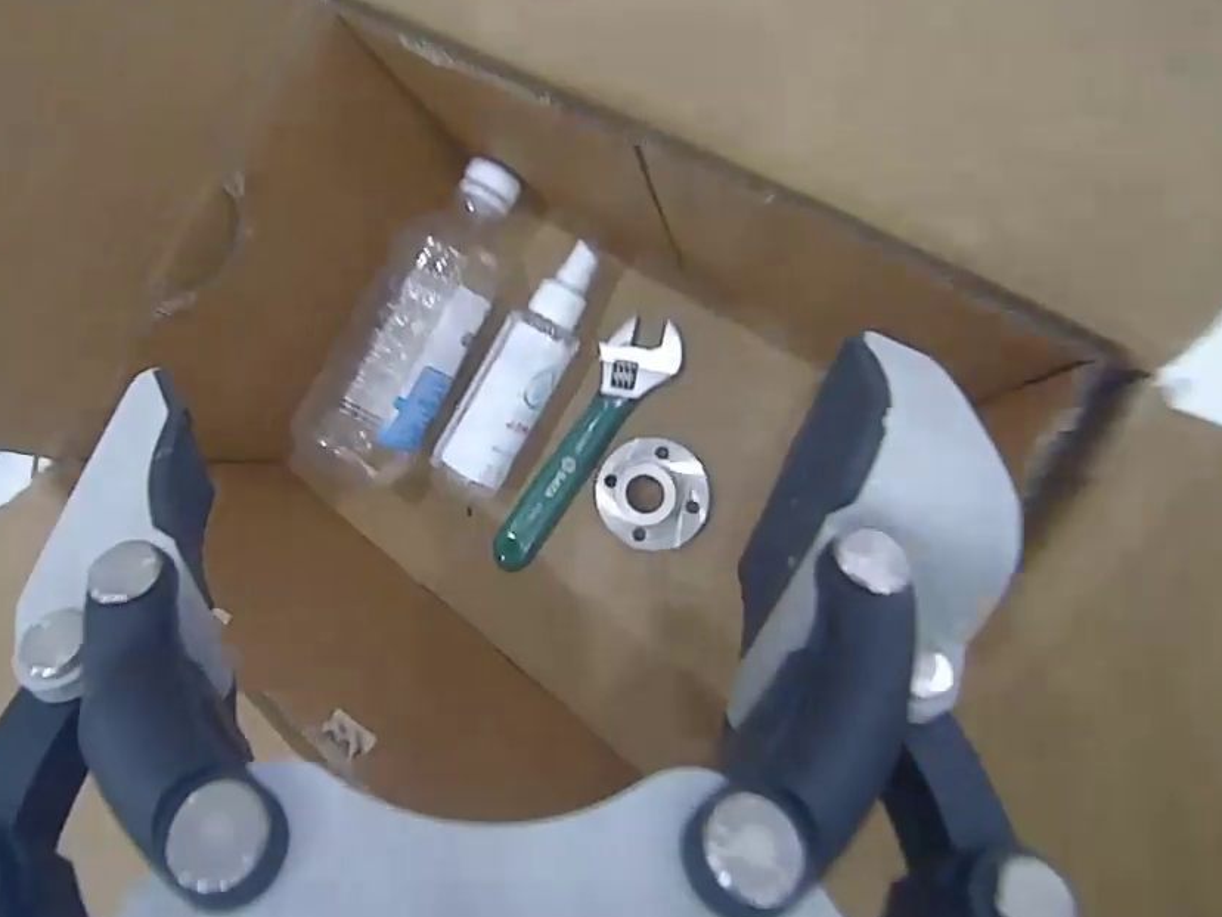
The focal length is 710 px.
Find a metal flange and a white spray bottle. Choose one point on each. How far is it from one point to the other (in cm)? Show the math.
Metal flange: at (653, 488), depth ~ 35.2 cm
White spray bottle: at (518, 378), depth ~ 35.2 cm
Offset in the image plane ~ 8.6 cm
Depth offset = 35.2 - 35.2 = 0.0 cm
Total distance = sqrt(offset in the image plane**2 + depth offset**2) = sqrt(8.6**2 + 0.0**2) = 8.6 cm
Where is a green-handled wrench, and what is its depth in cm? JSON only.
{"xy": [585, 439], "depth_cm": 36.2}
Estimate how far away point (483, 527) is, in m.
0.380
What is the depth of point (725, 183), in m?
0.207
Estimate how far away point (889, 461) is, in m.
0.085
